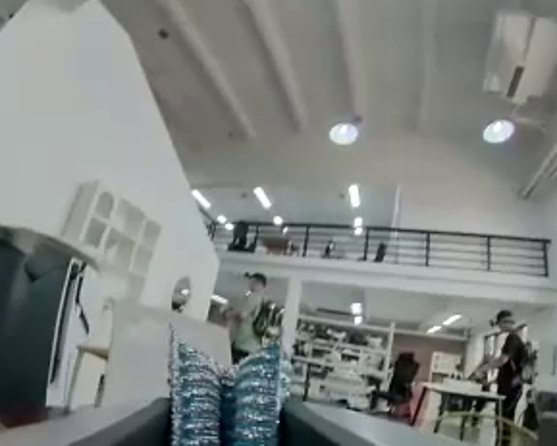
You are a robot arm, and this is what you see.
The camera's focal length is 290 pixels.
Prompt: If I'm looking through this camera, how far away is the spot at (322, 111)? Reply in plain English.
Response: It's 6.05 m away.

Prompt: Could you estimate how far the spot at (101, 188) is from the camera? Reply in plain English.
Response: About 2.25 m from the camera.

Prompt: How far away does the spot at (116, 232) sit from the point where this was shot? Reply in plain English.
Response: The depth is 2.45 m.

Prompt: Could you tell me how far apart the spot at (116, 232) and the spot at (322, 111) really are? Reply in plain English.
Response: 4.98 m or so.

